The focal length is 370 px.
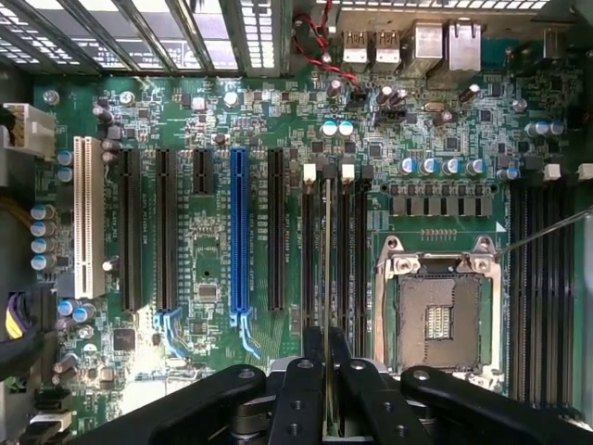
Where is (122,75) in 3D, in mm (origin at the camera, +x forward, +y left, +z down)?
(205, 98, -86)

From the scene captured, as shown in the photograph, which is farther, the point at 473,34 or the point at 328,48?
the point at 328,48

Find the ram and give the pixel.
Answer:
(326, 260)

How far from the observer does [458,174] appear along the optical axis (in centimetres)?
21.4

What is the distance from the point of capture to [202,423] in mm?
86

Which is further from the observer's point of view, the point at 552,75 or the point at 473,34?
the point at 552,75

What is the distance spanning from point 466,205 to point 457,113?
0.180ft

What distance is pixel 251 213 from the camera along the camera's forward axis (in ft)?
0.687

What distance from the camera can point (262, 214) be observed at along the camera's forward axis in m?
0.210

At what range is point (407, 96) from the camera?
212 mm

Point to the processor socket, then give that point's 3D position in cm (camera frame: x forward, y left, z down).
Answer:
(440,316), at (21.4, -8.5, 5.3)

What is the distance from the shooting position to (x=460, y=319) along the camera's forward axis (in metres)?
0.214

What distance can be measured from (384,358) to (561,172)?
148 millimetres

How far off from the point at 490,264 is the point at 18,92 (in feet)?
0.921

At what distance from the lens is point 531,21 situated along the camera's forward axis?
0.607 feet

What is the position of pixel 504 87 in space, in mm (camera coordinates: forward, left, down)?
(215, -124, -83)

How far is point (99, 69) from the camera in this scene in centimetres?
19.8

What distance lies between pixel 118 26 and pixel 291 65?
3.53 inches
